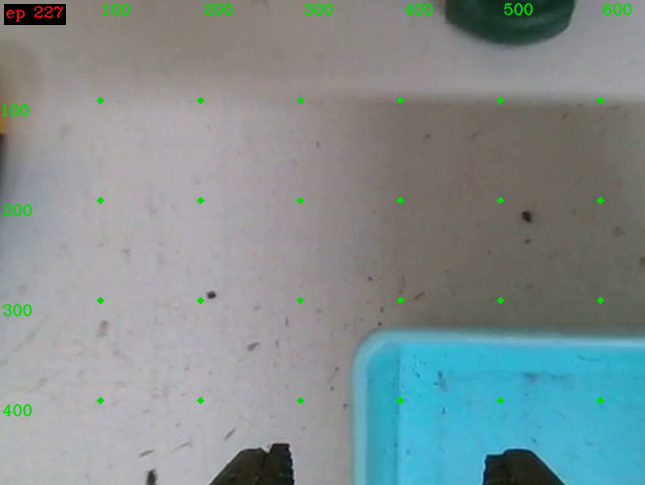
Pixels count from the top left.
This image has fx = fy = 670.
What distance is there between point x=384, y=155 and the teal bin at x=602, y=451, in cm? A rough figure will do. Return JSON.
{"value_cm": 11}
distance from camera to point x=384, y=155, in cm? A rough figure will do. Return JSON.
{"value_cm": 21}
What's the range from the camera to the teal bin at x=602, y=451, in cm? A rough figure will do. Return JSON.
{"value_cm": 19}
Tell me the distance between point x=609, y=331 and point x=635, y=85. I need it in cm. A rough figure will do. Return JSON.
{"value_cm": 8}
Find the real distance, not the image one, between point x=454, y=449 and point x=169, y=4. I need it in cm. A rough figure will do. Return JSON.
{"value_cm": 16}
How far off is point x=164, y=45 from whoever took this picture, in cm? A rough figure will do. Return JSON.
{"value_cm": 21}
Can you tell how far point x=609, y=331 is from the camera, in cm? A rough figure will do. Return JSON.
{"value_cm": 20}
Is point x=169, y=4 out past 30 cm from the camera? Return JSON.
{"value": false}
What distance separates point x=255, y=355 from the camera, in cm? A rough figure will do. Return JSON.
{"value_cm": 21}
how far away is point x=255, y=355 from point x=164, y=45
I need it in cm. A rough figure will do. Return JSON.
{"value_cm": 10}
